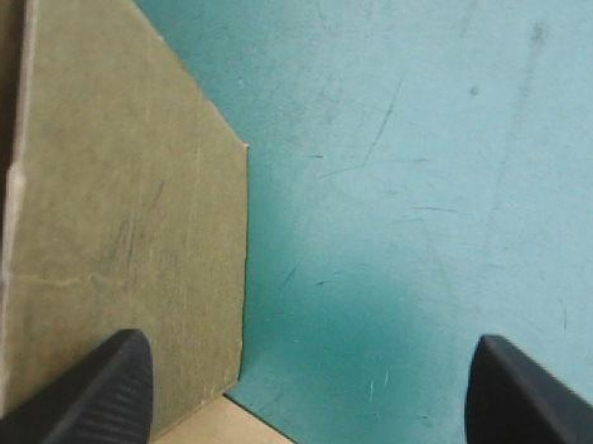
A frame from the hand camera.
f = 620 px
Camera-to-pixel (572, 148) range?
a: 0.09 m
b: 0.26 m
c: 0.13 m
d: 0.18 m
b
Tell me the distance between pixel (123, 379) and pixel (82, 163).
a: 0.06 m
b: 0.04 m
b
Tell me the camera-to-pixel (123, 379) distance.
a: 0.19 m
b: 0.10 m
b
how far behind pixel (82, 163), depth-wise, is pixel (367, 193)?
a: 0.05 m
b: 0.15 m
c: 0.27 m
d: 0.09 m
b
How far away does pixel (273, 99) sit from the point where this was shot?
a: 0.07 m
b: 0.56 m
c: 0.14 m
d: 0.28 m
d
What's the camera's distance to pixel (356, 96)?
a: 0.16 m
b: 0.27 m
b
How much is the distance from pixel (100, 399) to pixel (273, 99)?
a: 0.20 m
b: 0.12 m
a
